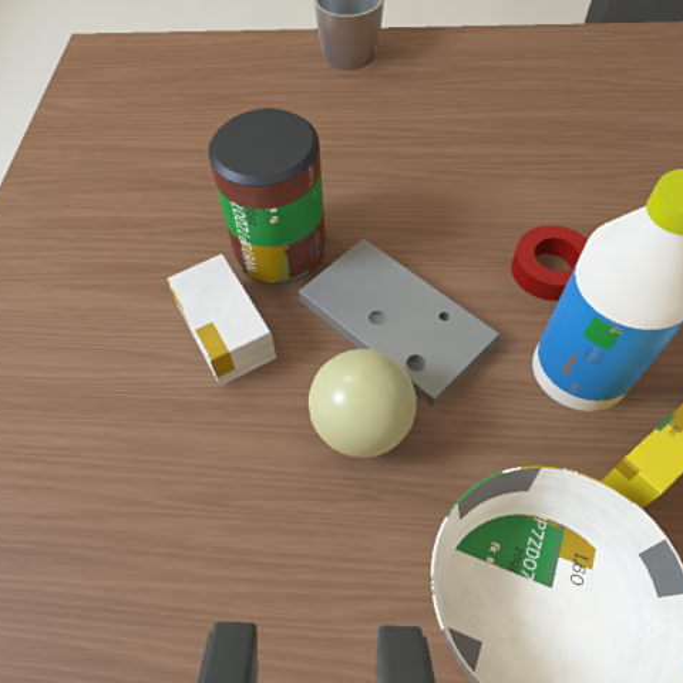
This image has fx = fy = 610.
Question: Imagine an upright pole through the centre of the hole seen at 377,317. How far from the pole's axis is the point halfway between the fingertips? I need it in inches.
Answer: approximately 9 in

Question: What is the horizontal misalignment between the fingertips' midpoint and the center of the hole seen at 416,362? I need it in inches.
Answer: approximately 8 in

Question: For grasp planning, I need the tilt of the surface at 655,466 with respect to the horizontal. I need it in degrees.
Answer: approximately 0 deg

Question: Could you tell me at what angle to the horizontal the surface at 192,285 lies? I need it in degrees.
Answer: approximately 0 deg

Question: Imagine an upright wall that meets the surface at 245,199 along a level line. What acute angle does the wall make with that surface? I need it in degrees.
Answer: approximately 0 deg

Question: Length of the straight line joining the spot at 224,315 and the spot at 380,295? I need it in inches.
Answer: approximately 5 in

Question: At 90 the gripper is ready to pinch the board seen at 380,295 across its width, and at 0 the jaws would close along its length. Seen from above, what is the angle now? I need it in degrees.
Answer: approximately 45 deg

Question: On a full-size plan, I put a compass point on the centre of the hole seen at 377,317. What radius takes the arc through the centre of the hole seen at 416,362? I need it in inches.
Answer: approximately 2 in

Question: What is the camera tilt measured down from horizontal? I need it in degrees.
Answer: approximately 58 deg

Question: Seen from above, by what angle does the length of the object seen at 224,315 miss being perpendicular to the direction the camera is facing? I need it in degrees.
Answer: approximately 60 deg

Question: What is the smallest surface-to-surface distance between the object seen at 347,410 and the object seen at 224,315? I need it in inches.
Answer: approximately 2 in

